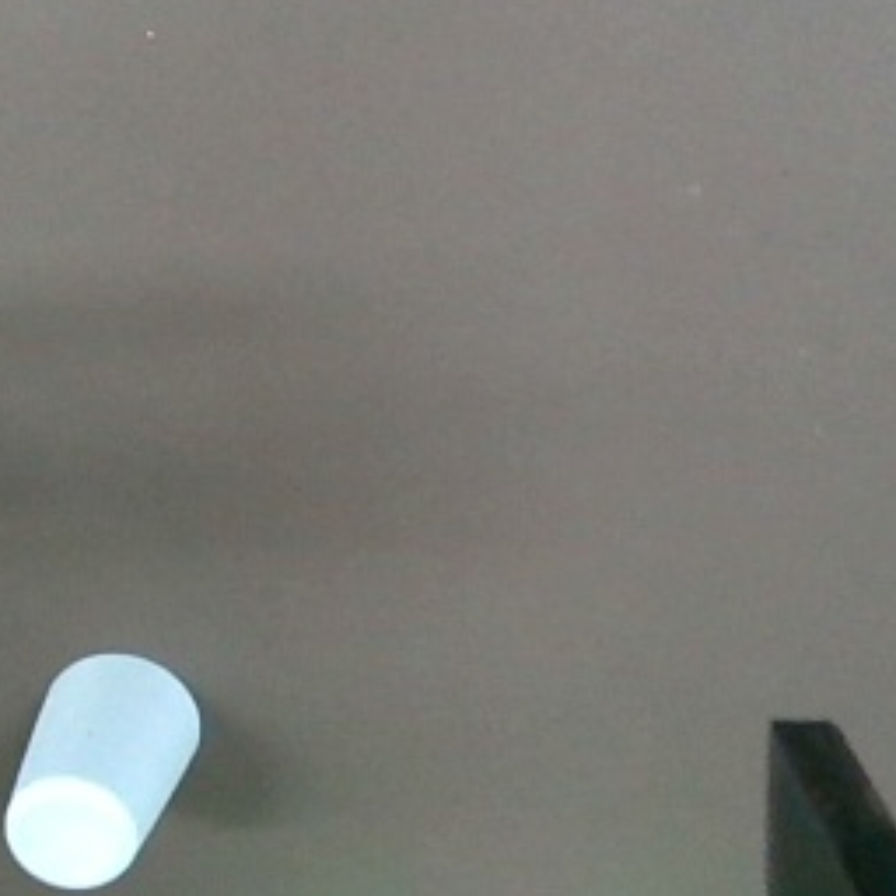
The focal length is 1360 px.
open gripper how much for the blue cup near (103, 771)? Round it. That'd be about 7 centimetres.
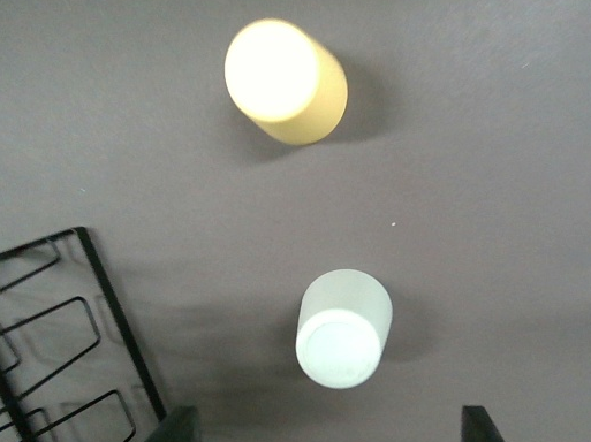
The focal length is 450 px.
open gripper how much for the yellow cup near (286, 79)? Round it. That'd be about 6 centimetres.
